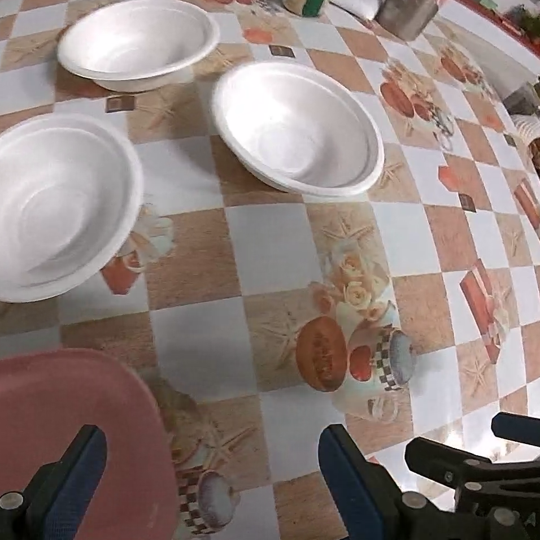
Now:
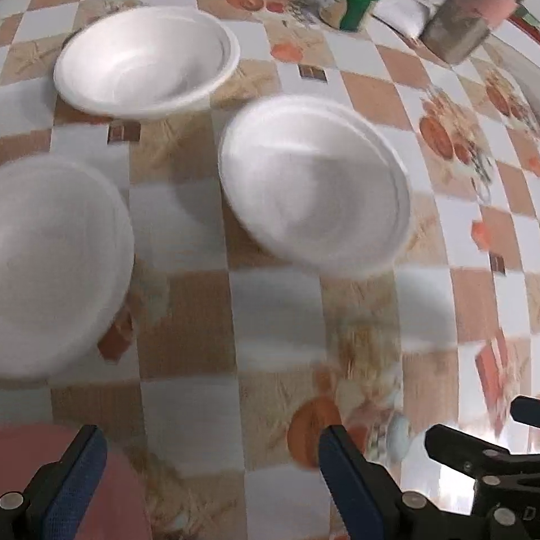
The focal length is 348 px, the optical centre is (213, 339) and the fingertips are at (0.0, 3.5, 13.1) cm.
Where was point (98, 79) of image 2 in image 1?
[96, 58]
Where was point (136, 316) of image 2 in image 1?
[142, 253]
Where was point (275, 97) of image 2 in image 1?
[253, 64]
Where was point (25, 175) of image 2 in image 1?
[36, 132]
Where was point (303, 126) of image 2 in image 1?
[279, 86]
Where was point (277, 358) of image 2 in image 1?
[277, 282]
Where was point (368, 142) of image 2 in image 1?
[336, 97]
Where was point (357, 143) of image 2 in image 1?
[327, 98]
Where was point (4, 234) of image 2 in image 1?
[15, 184]
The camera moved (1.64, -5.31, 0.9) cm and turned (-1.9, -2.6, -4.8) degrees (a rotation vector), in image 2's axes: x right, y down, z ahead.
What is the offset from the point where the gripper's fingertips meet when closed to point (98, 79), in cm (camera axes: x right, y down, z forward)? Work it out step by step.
In image 1: (96, 58)
Lens distortion: too large to triangulate
Estimated depth: about 19.8 cm
Right of the camera: about -8.7 cm
Down from the camera: about -19.6 cm
Offset = (right, down, depth) - fingertips = (-8.7, -19.6, 19.8) - (0.0, 3.5, 13.1) = (-8.7, -23.1, 6.7) cm
If I closed now, would that point be between the fingertips? no
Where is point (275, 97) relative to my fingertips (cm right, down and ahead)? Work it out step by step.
In image 1: (253, 64)
Lens distortion: too large to triangulate
Estimated depth: about 17.4 cm
Right of the camera: about 3.8 cm
Down from the camera: about -14.9 cm
Offset = (right, down, depth) - fingertips = (3.8, -14.9, 17.4) - (0.0, 3.5, 13.1) = (3.8, -18.4, 4.3) cm
If I closed now, would that point be between the fingertips? no
